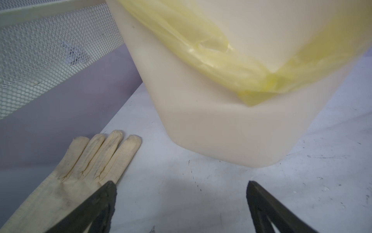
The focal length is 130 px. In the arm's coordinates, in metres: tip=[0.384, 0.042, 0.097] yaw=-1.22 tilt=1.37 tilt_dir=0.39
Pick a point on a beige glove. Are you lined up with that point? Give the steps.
Beige glove: pixel (96, 161)
Spot straight below the gripper: (194, 225)
Offset right in the image ≈ -0.154 m
Offset up in the image ≈ 0.084 m
Image right, in the arm's axes = (cos(yaw), sin(yaw)) = (cos(-1.22), sin(-1.22)) = (0.344, -0.939)
Image up, in the arm's axes = (-sin(yaw), cos(yaw)) = (0.939, 0.344)
Move = offset right × image right + offset up × image up = -0.154 × (0.344, -0.939) + 0.084 × (0.939, 0.344) = (0.026, 0.174) m
Goal = tip + move = (0.384, 0.042) + (0.026, 0.174) = (0.410, 0.216) m
Length of the move = √(0.026² + 0.174²) = 0.176 m
Lined up (within 0.02 m)? 0.176 ≥ 0.02, so no
